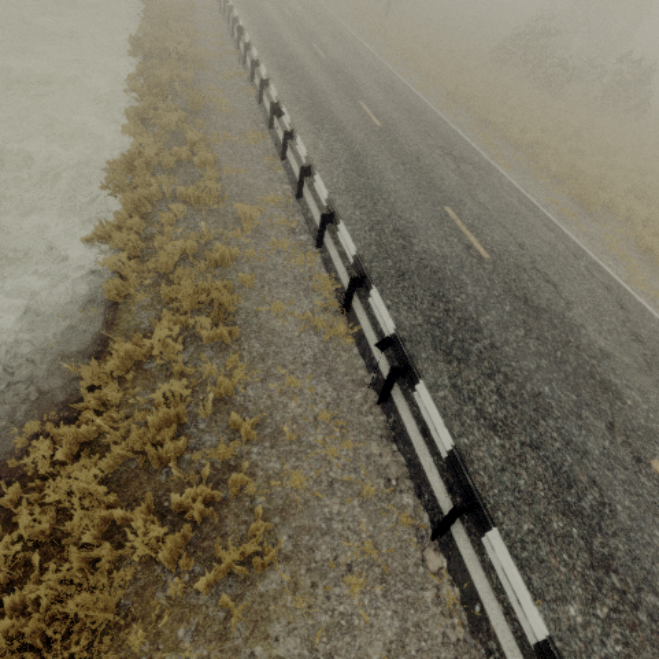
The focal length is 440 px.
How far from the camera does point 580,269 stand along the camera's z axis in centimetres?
1037

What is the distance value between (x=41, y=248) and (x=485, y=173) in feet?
39.6

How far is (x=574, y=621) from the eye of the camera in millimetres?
4996

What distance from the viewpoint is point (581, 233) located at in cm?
1223

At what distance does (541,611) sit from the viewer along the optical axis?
504 cm

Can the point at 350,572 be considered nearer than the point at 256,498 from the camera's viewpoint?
Yes

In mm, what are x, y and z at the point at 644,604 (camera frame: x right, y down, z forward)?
(3795, 3287, 5164)

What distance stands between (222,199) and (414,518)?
783 centimetres

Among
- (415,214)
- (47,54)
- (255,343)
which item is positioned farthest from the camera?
(47,54)

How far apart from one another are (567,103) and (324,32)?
14172mm

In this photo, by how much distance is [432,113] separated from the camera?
55.7 ft

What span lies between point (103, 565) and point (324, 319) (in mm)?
4579

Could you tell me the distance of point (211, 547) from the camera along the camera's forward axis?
5.26 m

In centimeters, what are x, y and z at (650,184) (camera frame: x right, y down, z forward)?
(1299, -590, 1619)

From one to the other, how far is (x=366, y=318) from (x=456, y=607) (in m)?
4.49

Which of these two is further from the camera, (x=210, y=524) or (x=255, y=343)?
(x=255, y=343)

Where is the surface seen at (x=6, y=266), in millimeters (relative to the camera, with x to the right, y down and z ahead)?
(-5715, -1174, 8371)

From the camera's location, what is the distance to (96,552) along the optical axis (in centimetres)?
507

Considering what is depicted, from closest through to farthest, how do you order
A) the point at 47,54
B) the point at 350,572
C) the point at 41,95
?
the point at 350,572, the point at 41,95, the point at 47,54

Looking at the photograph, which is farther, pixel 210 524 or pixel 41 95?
pixel 41 95

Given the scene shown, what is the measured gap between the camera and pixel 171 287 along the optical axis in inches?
289

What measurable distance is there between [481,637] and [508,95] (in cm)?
2451

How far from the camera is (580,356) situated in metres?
8.00
